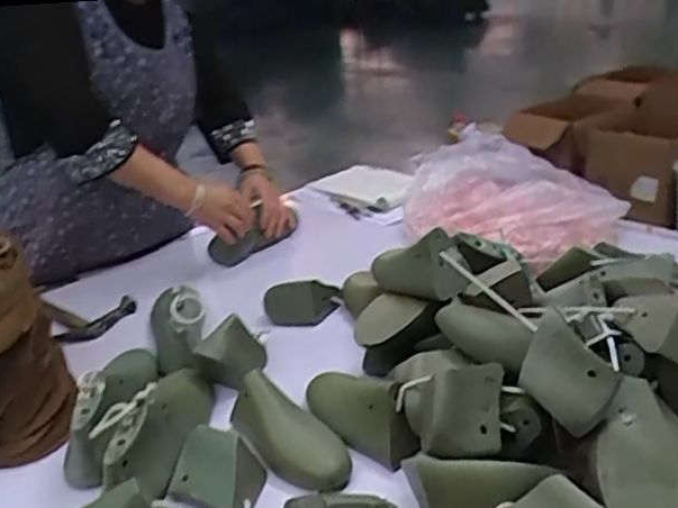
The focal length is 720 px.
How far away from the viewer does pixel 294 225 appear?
1.373 metres

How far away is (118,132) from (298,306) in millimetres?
355

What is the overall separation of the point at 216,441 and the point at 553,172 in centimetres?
76.1

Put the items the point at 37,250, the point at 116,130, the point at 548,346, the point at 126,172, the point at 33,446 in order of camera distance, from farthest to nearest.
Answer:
the point at 37,250, the point at 126,172, the point at 116,130, the point at 33,446, the point at 548,346

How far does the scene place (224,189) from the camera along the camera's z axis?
1.193 m

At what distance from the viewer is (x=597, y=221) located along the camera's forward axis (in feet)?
3.997

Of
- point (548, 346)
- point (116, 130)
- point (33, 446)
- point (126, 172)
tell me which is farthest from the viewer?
point (126, 172)

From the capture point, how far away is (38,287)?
1.269 metres

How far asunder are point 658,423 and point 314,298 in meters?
0.528

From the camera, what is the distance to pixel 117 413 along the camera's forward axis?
2.462ft

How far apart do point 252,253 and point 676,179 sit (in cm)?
195.2

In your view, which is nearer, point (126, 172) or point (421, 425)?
point (421, 425)

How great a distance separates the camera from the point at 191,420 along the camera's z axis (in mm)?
853

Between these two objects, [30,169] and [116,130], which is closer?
[116,130]

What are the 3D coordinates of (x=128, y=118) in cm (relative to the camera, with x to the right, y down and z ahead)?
(-32.3, -20.8, 110.2)

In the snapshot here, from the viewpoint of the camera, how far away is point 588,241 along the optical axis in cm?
118.0

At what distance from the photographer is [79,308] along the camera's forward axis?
1346mm

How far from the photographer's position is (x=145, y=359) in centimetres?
101.4

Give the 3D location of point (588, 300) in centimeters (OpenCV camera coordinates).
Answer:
(27.8, 5.2, 81.0)

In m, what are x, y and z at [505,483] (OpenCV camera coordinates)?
(0.155, 0.214, 0.674)

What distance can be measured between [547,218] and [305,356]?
0.461 meters

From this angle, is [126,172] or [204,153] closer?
[126,172]

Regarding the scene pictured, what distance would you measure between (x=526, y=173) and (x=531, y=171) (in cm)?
1.2
